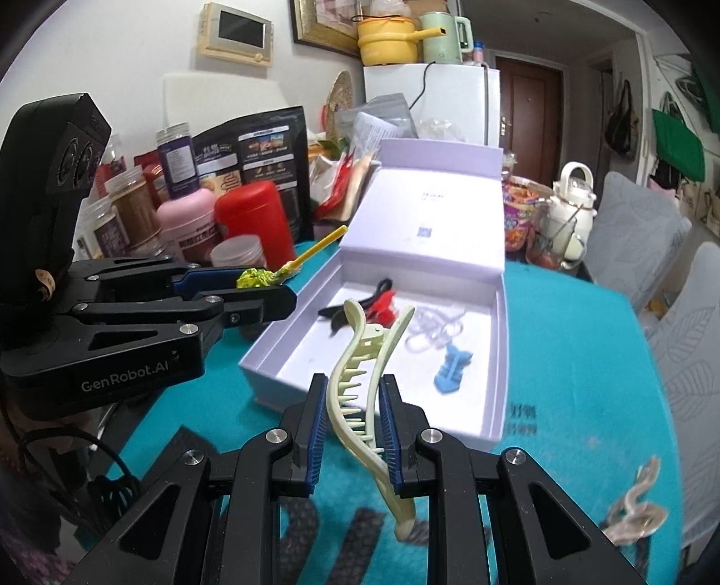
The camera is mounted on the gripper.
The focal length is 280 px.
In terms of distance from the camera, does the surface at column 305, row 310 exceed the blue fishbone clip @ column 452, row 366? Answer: Yes
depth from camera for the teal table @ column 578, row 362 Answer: About 25.1 centimeters
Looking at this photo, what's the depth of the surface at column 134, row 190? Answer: About 25.1 centimeters
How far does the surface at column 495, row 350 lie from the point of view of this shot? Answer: About 25.6 centimeters
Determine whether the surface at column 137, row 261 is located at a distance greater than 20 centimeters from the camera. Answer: No
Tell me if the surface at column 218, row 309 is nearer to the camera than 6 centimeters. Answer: No
